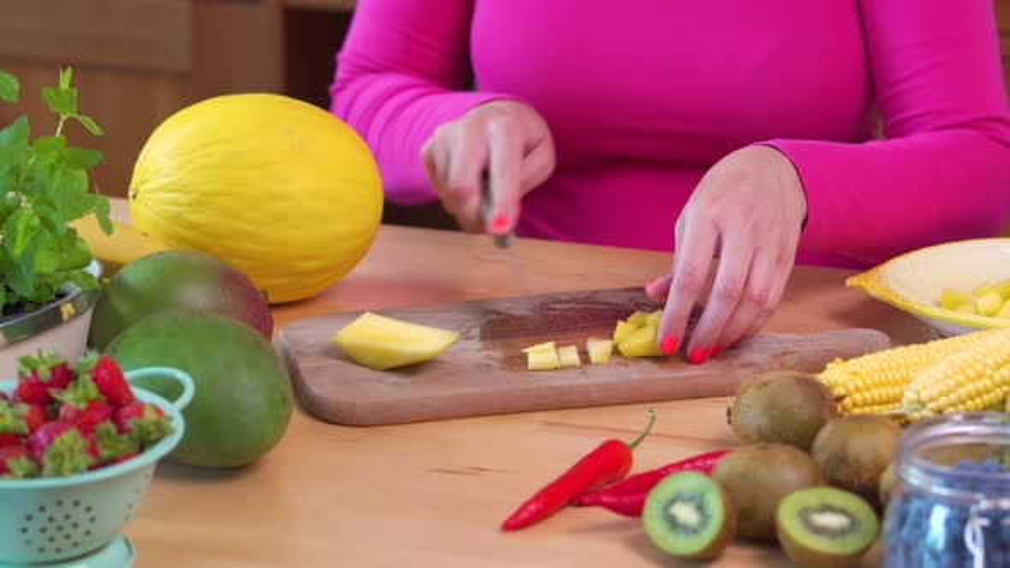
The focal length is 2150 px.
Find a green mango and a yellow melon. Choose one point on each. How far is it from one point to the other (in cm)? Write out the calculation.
Green mango: pixel (219, 384), depth ≈ 123.4 cm
Yellow melon: pixel (261, 190), depth ≈ 154.7 cm
Gap across the image ≈ 12.5 cm
Depth gap = 154.7 − 123.4 = 31.3 cm
Straight-line distance = √(gap across the image² + depth gap²) = √(12.5² + 31.3²) = 33.7 cm
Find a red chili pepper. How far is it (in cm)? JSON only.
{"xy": [579, 479], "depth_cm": 124.1}
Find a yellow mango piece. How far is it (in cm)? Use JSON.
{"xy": [391, 341], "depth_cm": 143.5}
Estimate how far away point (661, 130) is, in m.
1.90
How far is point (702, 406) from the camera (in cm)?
141.4
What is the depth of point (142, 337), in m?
1.27
